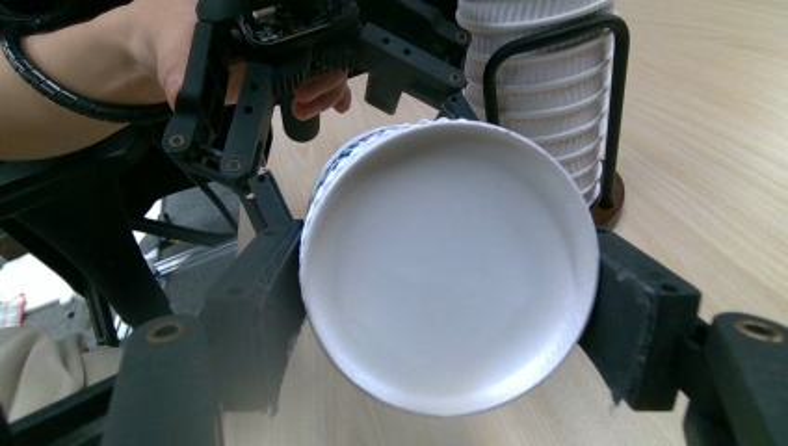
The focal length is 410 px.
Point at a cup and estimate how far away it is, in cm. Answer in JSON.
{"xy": [445, 270], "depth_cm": 8.1}
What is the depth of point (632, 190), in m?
0.271
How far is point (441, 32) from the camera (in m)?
0.176
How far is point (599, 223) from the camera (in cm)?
24.1
